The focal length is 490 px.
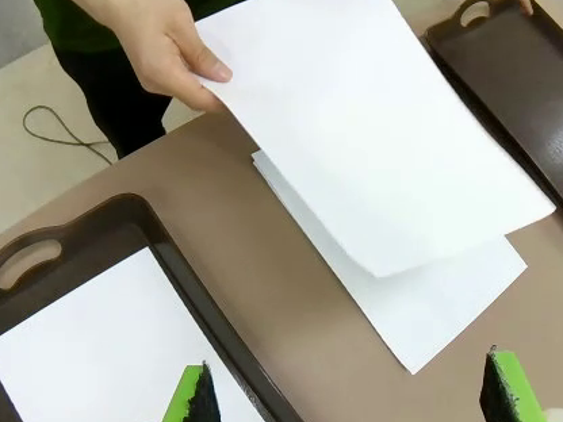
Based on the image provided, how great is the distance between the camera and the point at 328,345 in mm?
493

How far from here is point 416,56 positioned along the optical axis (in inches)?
16.65

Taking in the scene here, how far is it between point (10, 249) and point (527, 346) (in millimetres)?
589

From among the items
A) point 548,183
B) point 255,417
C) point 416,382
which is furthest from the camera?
point 548,183

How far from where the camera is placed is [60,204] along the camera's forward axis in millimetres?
506

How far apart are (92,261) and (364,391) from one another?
1.026ft

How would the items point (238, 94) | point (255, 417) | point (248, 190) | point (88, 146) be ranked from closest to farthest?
point (238, 94) → point (255, 417) → point (248, 190) → point (88, 146)

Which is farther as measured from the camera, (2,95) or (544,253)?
(2,95)

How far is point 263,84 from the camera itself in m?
0.39

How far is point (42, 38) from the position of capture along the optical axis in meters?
1.63

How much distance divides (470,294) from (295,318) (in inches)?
8.21

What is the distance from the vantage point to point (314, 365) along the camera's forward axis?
48.3 centimetres

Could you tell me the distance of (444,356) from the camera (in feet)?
1.65

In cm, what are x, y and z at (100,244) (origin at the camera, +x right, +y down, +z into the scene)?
(-19.0, 3.4, 49.1)

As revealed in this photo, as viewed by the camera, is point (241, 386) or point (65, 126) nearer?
point (241, 386)

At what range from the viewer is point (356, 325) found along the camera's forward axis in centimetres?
50.5

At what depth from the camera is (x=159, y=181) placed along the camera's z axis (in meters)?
0.53

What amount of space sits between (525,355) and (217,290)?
1.209ft

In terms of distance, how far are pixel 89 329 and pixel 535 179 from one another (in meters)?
0.58

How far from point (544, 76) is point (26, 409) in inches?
32.77

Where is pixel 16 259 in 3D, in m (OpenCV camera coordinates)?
(-0.283, 0.050, 0.468)

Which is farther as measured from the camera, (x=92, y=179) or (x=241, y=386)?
(x=92, y=179)

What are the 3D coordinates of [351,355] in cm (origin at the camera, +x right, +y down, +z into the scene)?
(7.1, 15.1, 49.2)
